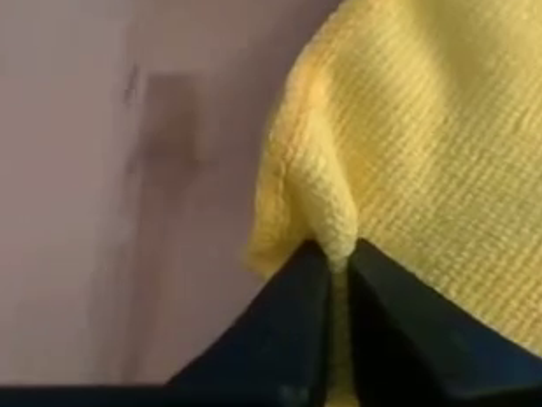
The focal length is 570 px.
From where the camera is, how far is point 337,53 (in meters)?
0.116

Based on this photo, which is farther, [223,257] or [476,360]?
[223,257]

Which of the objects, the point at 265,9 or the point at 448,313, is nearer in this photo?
the point at 448,313

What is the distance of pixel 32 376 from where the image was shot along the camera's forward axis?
0.362 feet

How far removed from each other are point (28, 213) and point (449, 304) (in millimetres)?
85

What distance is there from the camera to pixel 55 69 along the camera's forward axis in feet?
0.414

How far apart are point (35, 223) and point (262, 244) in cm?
4.7

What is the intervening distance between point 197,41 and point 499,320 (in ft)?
0.271

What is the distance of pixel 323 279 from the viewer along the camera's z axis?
0.292 ft

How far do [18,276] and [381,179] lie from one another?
0.074 metres

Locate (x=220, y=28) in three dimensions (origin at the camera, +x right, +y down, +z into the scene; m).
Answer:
(-0.011, -0.038, 0.123)

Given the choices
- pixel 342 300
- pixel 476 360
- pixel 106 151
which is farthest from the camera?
pixel 106 151

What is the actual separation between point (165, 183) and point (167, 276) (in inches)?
0.74

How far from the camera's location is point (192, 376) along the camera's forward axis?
61 mm

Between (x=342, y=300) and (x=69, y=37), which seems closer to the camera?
(x=342, y=300)

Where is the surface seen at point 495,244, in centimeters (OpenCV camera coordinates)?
(4.1, 0.7, 10.3)

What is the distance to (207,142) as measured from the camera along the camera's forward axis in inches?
4.62

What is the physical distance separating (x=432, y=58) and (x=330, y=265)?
4.9cm

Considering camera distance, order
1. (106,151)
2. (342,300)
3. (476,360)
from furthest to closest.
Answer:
(106,151) → (342,300) → (476,360)

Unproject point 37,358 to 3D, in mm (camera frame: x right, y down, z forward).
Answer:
(-44, 29, 111)

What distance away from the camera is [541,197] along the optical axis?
10.4 centimetres

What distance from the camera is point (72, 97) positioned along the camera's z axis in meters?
0.124

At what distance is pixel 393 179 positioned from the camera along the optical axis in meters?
0.110
